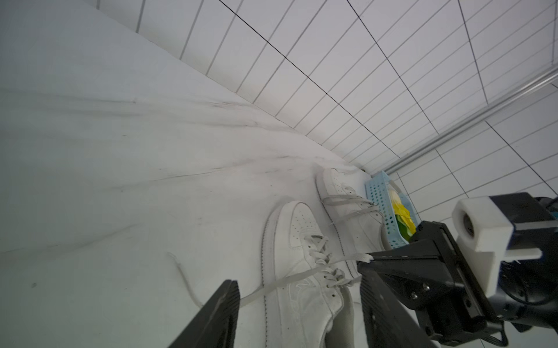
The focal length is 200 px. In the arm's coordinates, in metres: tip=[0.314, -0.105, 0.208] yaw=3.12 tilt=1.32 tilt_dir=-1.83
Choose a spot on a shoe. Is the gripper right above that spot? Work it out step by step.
Shoe: pixel (355, 215)
Where the gripper would land: (163, 330)
Offset right in the image ≈ 0.295 m
Offset up in the image ≈ 0.211 m
Image right, in the arm's axes = (cos(yaw), sin(yaw)) = (cos(3.12), sin(3.12)) = (-1.000, 0.022)
Image up, in the arm's axes = (-sin(yaw), cos(yaw)) = (-0.022, -1.000)
Move = offset right * image right + offset up * image up = 0.295 * (-1.000, 0.022) + 0.211 * (-0.022, -1.000) = (-0.300, -0.205) m
Target = tip + move = (0.314, -0.105) + (-0.300, -0.205) = (0.014, -0.310) m
Length of the move = sqrt((-0.300)^2 + (-0.205)^2) = 0.363 m
Lined up (within 0.02 m)? 0.363 >= 0.02, so no
